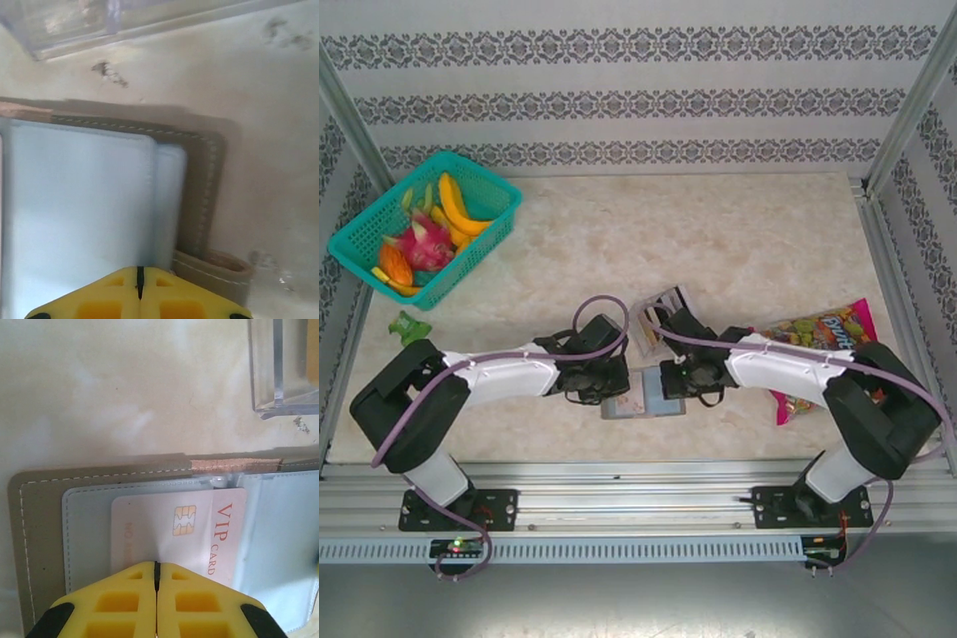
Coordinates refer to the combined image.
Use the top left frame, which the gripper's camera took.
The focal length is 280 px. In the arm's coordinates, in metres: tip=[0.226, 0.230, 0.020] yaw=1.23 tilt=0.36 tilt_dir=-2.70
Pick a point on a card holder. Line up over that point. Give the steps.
Card holder: at (200, 187)
Where the gripper would land: (150, 263)
Error right in the image ≈ 0.018 m
Error up in the image ≈ 0.031 m
Image right, in the arm's axes = (cos(yaw), sin(yaw)) = (cos(1.23), sin(1.23)) = (0.334, 0.942)
Image up, in the arm's axes = (-sin(yaw), cos(yaw)) = (-0.942, 0.334)
Move = error right * image right + error up * image up = 0.018 * (0.334, 0.942) + 0.031 * (-0.942, 0.334) = (-0.023, 0.027) m
New position = tip + move = (0.226, 0.230) + (-0.023, 0.027) = (0.203, 0.257) m
Length of the move = sqrt((-0.023)^2 + 0.027^2) = 0.035 m
Lined up to begin with (within 0.02 m)? 0.035 >= 0.02, so no
